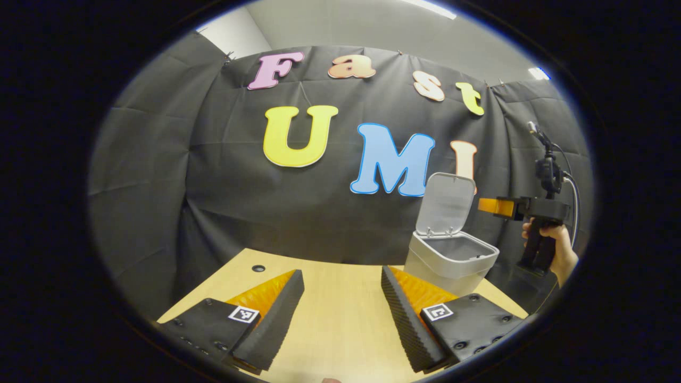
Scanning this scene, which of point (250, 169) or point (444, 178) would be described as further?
point (250, 169)

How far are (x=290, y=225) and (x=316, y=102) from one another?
0.58m

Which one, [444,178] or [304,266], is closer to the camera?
[444,178]

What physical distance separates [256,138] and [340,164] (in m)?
0.38

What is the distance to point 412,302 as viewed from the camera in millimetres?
74

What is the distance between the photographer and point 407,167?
62.7 cm

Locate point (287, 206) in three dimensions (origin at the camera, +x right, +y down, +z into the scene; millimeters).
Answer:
(-226, 49, 670)

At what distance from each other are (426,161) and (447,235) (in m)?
0.34

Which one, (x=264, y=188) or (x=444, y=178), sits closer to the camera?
(x=444, y=178)

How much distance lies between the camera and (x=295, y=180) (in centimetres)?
64.6

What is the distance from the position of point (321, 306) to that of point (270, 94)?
37.80 inches

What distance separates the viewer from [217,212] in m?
0.68

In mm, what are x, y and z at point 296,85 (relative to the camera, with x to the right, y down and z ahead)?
(-196, -527, 564)

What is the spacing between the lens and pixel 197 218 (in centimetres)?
69.3

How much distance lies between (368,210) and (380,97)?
533 mm

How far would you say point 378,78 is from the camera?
55.2cm

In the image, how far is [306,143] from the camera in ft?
2.04

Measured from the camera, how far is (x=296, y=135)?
615 mm

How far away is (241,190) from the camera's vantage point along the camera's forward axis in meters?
0.66

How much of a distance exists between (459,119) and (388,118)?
1.201ft

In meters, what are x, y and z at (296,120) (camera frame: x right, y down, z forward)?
(-0.186, -0.338, 0.599)
